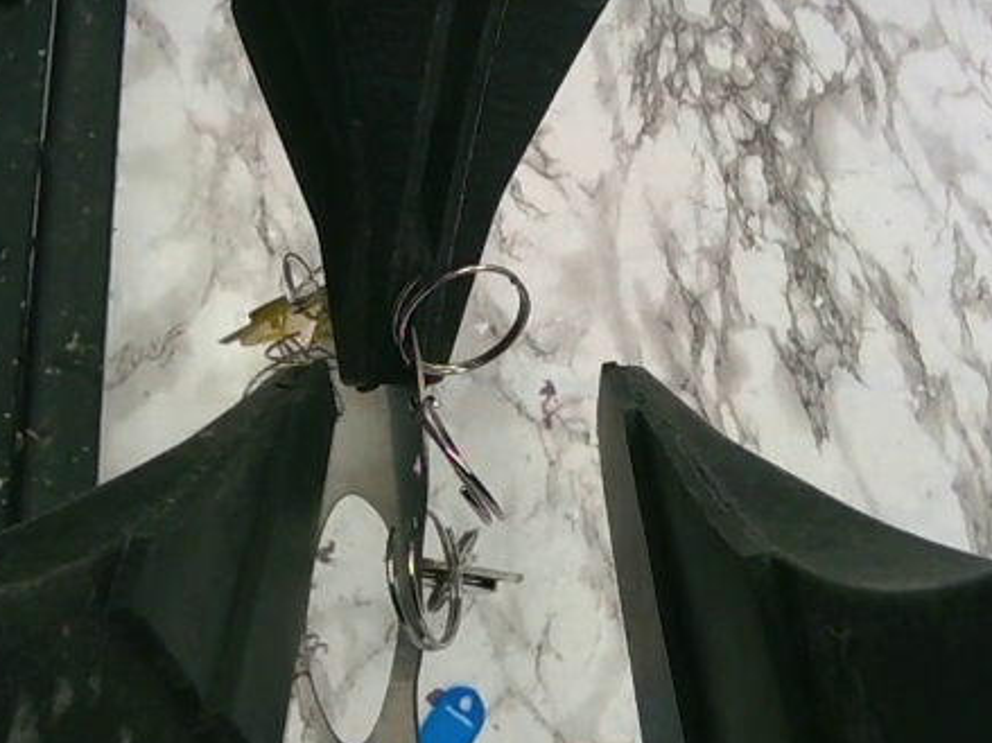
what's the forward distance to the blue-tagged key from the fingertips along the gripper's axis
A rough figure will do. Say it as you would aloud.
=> Thirteen millimetres.
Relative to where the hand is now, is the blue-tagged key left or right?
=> Left.
